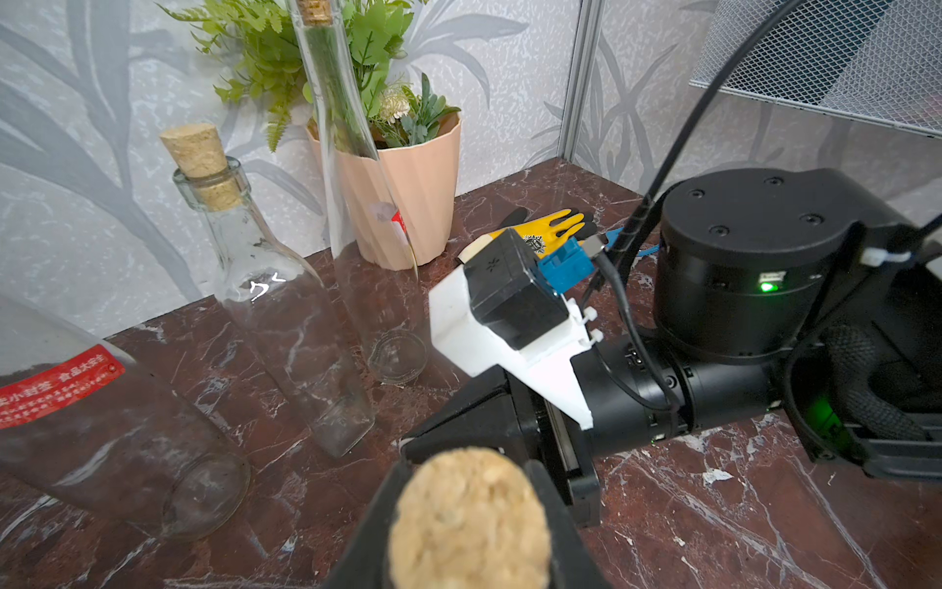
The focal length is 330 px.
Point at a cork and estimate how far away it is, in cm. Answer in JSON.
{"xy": [469, 532], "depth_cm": 6.3}
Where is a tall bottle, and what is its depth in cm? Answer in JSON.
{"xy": [374, 258], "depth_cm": 27.0}
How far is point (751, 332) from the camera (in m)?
0.133
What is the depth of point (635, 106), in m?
0.686
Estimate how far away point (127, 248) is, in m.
0.415
